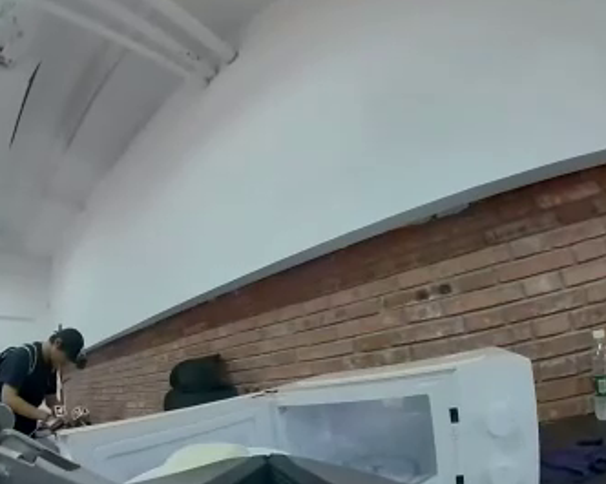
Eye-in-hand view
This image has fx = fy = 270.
* **pixel (428, 399) camera range:** 34 centimeters
* **nearer item, pixel (117, 194) vs pixel (338, 368):** Pixel (338, 368)
* **farther target (pixel (280, 134), pixel (135, 128)):** Pixel (135, 128)
